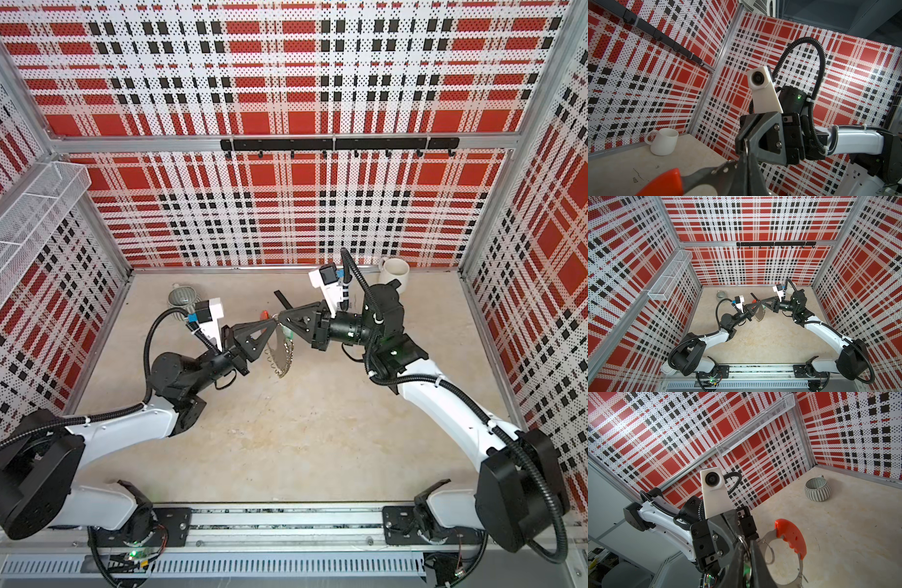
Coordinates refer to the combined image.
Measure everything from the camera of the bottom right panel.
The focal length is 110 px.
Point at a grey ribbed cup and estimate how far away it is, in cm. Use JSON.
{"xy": [817, 490], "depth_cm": 47.2}
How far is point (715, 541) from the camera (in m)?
0.159
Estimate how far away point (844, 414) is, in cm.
45.6
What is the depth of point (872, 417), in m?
0.388
